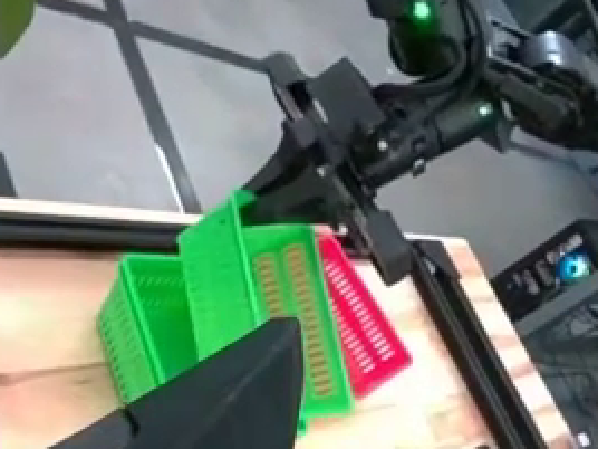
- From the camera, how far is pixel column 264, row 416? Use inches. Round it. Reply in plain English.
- Pixel column 264, row 416 has a depth from the camera of 3 in.
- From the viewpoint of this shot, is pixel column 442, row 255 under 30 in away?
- No
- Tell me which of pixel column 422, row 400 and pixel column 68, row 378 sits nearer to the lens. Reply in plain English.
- Of the two, pixel column 422, row 400 and pixel column 68, row 378, the one nearest the camera is pixel column 68, row 378.
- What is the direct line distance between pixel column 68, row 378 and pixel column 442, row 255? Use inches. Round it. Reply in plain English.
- The 3D distance between pixel column 68, row 378 and pixel column 442, row 255 comes to 22 in.
